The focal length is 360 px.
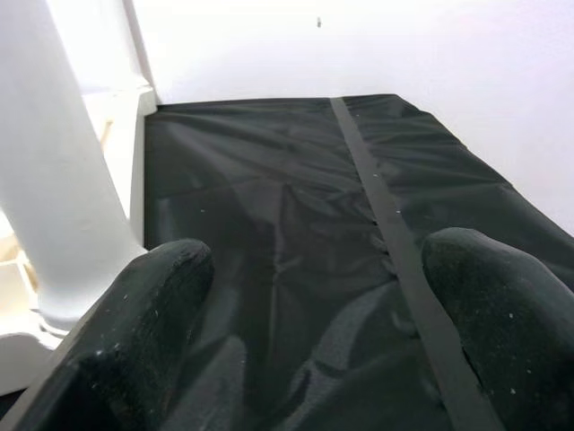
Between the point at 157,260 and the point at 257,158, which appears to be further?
the point at 257,158

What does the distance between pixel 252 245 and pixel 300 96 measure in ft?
1.056

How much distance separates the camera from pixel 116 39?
0.483 metres

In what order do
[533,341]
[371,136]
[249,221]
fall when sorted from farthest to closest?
1. [371,136]
2. [249,221]
3. [533,341]

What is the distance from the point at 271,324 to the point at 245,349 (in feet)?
0.069

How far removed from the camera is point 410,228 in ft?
0.922

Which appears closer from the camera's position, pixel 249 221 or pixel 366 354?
pixel 366 354

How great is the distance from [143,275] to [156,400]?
23mm

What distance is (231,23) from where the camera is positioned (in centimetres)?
48.5

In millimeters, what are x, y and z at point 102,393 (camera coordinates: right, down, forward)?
(-29, 29, 57)

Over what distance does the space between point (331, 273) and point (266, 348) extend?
0.241ft

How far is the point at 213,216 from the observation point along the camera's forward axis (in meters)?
0.302

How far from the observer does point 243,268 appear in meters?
0.244

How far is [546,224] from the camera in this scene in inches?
10.93

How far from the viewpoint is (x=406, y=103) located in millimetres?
519

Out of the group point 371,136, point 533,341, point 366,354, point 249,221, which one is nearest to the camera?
point 533,341

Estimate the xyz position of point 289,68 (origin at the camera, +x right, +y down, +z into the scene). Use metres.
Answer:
(0.003, -0.199, 0.507)

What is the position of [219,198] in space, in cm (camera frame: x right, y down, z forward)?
(-6.0, -1.1, 32.6)

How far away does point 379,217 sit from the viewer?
0.968ft

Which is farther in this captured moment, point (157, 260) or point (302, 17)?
point (302, 17)

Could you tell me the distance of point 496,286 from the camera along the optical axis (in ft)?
0.234

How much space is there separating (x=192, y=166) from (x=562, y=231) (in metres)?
0.330
